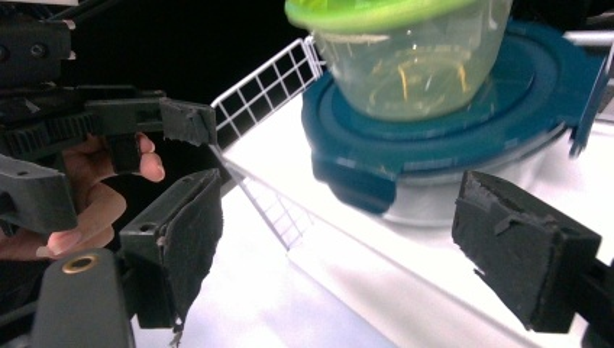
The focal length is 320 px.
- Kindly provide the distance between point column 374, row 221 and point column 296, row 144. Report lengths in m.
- Straight line: 0.127m.
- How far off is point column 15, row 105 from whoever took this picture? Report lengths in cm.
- Somewhere near 16.6cm.
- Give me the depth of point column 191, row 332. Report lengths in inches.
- About 16.8in from the camera.
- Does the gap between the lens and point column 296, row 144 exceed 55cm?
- No
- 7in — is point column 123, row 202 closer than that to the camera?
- No
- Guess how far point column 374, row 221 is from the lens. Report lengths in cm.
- About 20.6cm from the camera.
